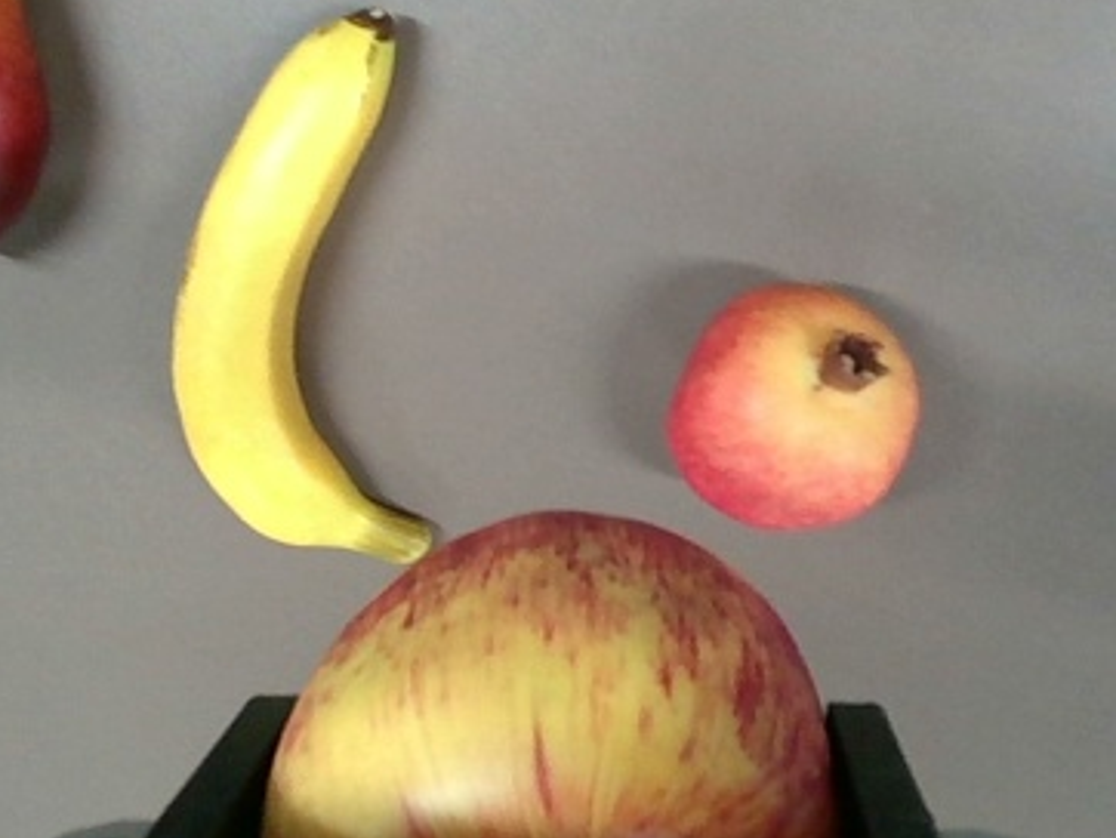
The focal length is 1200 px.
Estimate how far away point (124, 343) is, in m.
0.43
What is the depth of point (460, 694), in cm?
12.5
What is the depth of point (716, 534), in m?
0.44
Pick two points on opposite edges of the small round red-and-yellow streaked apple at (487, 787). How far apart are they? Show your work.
Real size: about 6.2 cm
Edge pixels: (269, 787), (830, 787)
Size in pixels = 830 - 269 = 561 px
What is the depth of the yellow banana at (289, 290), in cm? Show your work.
Real size: about 16.0 cm
Edge pixels: (274, 76), (308, 543)
Size in pixels = sqrt((308 - 274)^2 + (543 - 76)^2) = 468 px
Depth = focal length * real size / size in pixels = 1200 * 16.0 / 468 = 41.0 cm
